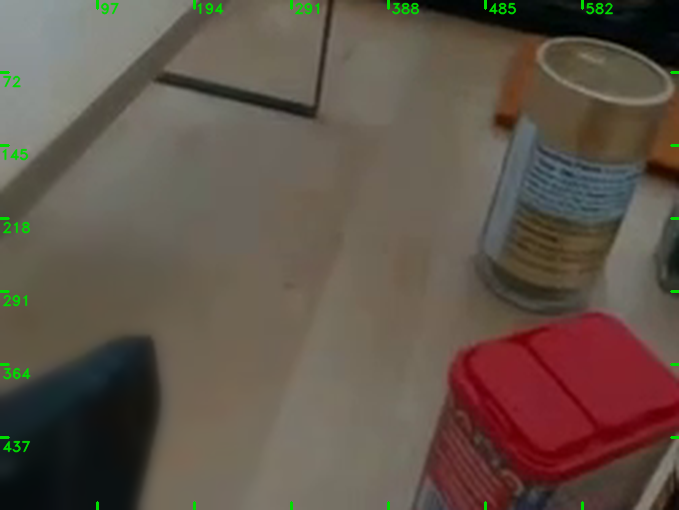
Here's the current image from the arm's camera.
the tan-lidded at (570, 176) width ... 5.5 cm
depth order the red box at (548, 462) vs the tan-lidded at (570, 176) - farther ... The tan-lidded
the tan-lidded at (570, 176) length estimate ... 12.1 cm
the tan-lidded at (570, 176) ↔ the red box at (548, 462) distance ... 15.7 cm
